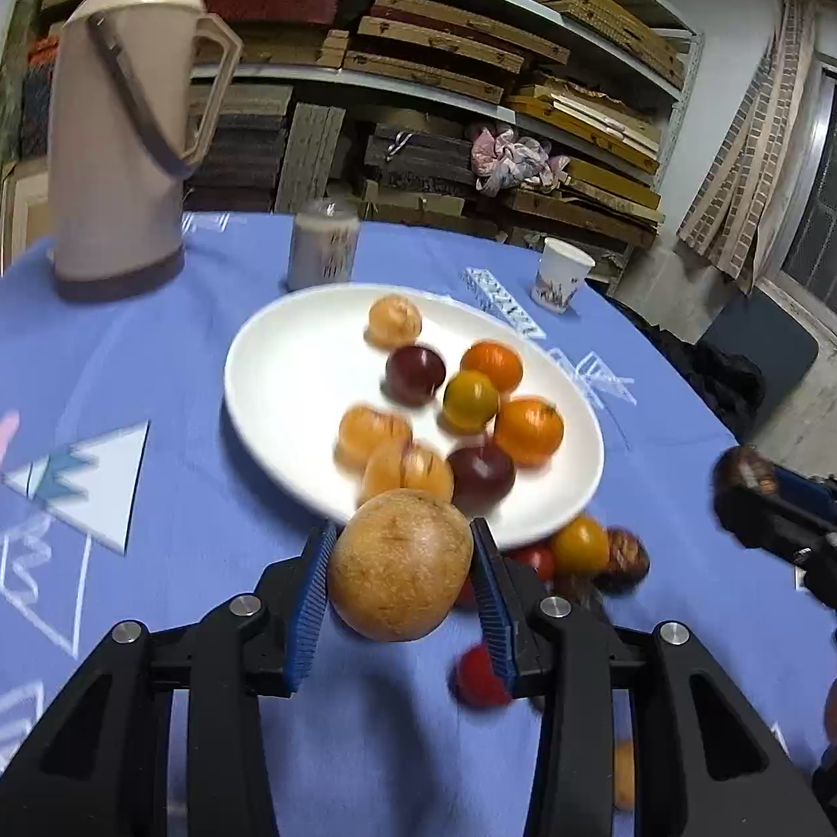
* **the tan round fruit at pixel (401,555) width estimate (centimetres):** 3.4
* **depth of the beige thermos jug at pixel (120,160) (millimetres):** 233
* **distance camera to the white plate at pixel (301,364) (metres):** 0.284
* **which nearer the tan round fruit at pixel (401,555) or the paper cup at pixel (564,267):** tan round fruit
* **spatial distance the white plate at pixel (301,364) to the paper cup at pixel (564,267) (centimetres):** 36.3
